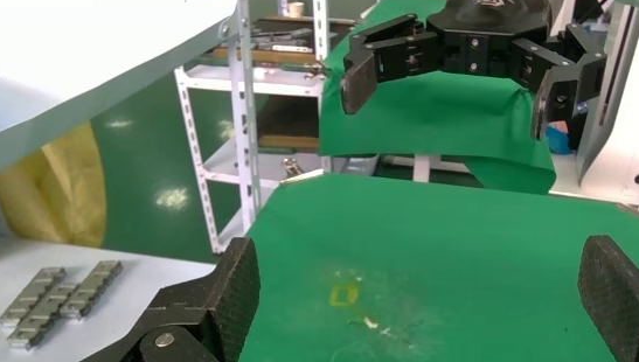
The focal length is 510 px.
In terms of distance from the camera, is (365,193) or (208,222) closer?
(365,193)

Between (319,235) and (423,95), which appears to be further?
(423,95)

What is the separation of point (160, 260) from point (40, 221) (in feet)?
0.715

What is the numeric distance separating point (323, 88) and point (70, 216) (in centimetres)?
77.2

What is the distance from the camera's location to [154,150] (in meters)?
2.695

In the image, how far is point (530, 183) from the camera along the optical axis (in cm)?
136.1

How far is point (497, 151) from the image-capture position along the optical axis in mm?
1389

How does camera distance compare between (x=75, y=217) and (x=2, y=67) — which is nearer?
(x=2, y=67)

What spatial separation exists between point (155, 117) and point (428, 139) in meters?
2.055

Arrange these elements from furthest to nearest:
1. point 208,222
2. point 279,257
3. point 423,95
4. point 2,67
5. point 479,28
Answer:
point 208,222 > point 423,95 > point 279,257 > point 2,67 > point 479,28

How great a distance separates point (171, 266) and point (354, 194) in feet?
1.006

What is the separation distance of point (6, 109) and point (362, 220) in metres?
0.450

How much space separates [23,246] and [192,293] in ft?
2.835

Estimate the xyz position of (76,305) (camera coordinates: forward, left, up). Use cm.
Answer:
(72.7, 32.9, -17.2)

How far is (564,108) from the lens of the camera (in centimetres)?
25.5

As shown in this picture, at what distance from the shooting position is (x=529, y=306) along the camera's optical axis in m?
0.565

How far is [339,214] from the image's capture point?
740 mm

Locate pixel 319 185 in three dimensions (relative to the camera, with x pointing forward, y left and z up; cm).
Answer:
(81.3, -0.2, -0.7)

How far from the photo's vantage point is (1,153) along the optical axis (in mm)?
326

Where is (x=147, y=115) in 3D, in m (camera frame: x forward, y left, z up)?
(3.081, 0.968, 0.370)

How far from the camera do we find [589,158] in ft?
6.268

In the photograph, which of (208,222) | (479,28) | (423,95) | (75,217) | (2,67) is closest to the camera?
(479,28)

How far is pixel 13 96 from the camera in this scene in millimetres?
412
